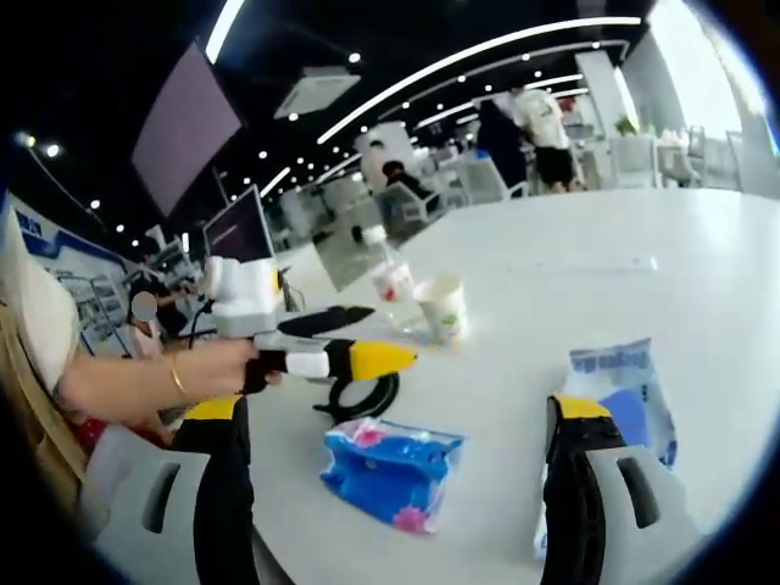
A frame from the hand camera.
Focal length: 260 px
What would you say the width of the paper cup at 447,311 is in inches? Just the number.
2.2
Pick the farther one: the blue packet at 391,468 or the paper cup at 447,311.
paper cup
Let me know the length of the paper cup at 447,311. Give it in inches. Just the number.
3.7
